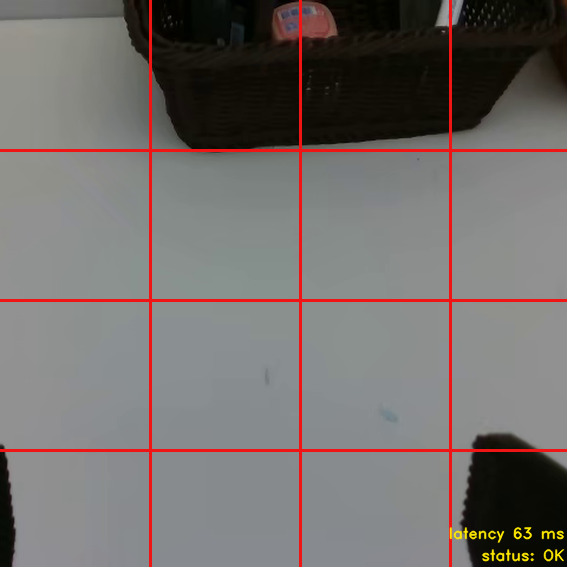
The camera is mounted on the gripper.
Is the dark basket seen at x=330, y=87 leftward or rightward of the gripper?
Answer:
Right
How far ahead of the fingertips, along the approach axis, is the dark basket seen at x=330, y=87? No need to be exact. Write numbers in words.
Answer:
Two hundred fifty-five millimetres
